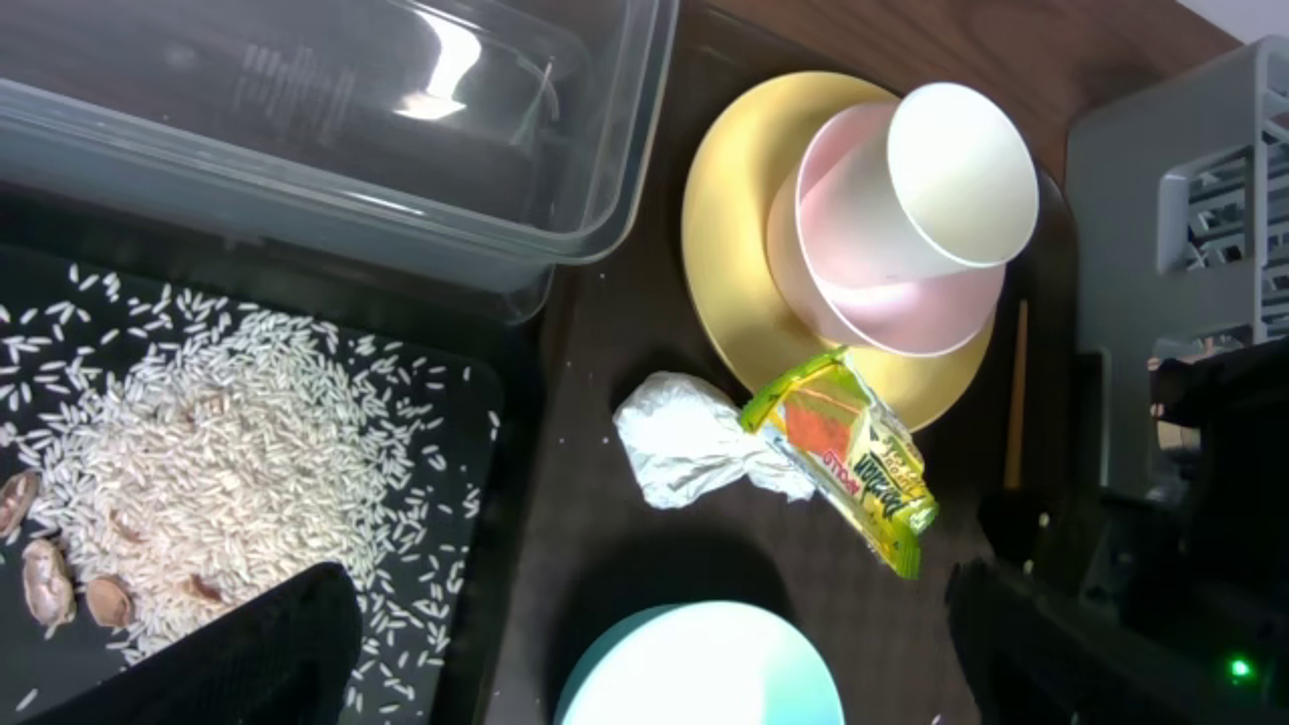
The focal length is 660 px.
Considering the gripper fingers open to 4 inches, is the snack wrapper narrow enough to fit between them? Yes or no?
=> Yes.
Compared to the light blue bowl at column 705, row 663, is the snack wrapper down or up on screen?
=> Up.
